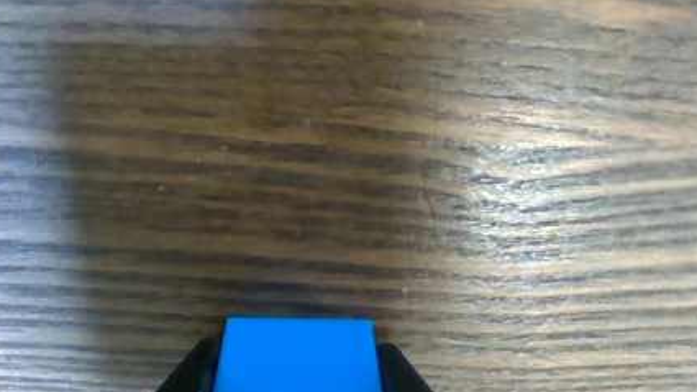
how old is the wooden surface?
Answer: can't tell from the photo
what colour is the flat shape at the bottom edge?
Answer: bright blue
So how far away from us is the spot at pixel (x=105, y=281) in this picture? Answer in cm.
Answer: 8.8 cm
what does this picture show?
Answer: a close view of a dark brown wood-grain surface with a shadow and a shiny patch of light on it, and a flat blue shape with black parts beside it at the bottom edge.
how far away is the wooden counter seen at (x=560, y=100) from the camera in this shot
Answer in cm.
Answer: 8.1 cm
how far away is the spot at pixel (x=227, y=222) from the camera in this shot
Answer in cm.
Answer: 8.5 cm
